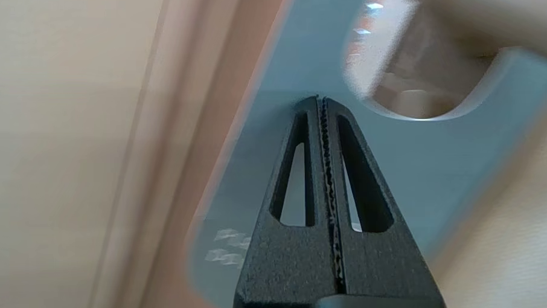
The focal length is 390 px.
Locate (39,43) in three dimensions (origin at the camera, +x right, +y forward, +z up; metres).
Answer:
(-0.236, 0.380, 0.112)

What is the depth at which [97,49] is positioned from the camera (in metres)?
0.41

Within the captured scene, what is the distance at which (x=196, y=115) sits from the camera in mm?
578

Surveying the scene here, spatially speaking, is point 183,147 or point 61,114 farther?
point 183,147

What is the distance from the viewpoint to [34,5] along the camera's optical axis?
0.36 meters

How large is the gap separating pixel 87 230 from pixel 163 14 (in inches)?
12.54

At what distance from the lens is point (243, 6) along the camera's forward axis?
49.4 cm

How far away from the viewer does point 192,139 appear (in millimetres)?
605

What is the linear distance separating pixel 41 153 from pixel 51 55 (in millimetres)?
122

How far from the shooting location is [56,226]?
0.51 m

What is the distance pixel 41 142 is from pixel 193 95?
0.20 m

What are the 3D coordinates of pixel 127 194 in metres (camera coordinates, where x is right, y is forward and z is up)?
(-0.204, 0.541, -0.056)

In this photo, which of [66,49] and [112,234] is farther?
[112,234]

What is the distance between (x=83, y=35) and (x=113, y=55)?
39 millimetres

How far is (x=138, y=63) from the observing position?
444 millimetres

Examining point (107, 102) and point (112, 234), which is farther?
point (112, 234)

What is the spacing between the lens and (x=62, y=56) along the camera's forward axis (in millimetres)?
397
